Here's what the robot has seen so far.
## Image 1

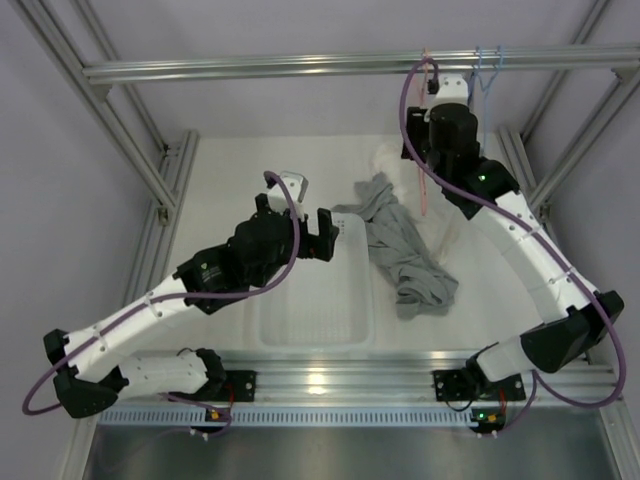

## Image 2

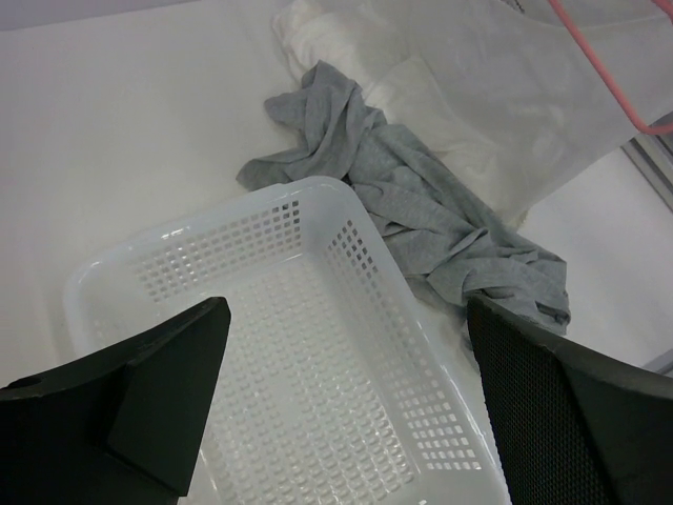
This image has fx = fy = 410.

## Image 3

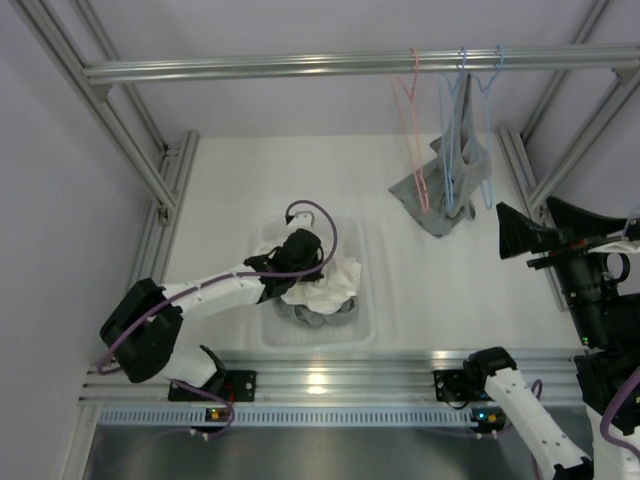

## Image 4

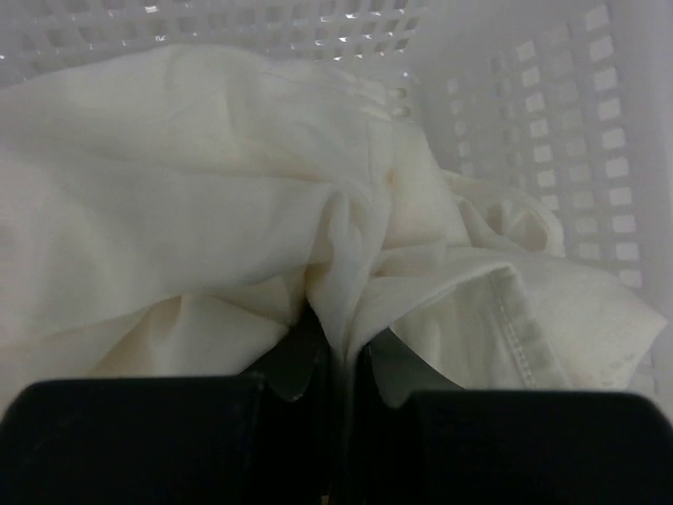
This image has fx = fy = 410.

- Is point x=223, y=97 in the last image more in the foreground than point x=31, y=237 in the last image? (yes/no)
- No
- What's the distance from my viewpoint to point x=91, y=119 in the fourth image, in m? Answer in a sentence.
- Looking through the camera, point x=91, y=119 in the fourth image is about 0.13m away.
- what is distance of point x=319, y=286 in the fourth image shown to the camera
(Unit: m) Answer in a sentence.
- Point x=319, y=286 in the fourth image shown lies at roughly 0.11m from the camera.
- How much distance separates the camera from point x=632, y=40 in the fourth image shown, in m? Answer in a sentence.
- Seen from the camera, point x=632, y=40 in the fourth image shown lies at a depth of 0.13m.
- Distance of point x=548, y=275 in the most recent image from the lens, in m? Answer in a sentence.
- The distance from the camera to point x=548, y=275 in the most recent image is 0.13m.
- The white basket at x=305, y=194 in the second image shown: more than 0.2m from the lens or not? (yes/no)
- Yes
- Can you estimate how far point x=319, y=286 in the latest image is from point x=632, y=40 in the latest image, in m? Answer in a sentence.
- The actual distance between point x=632, y=40 in the latest image and point x=319, y=286 in the latest image is close to 0.13m.
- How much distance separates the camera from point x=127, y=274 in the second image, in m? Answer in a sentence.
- The z-distance from the camera to point x=127, y=274 in the second image is 0.36m.
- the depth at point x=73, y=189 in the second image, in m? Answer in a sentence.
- The depth at point x=73, y=189 in the second image is 0.46m.
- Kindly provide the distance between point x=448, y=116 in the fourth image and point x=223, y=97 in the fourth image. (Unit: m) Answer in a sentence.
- The Euclidean distance from point x=448, y=116 in the fourth image to point x=223, y=97 in the fourth image measures 0.12m.
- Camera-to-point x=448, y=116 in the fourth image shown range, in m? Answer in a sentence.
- Point x=448, y=116 in the fourth image shown lies at roughly 0.20m from the camera.
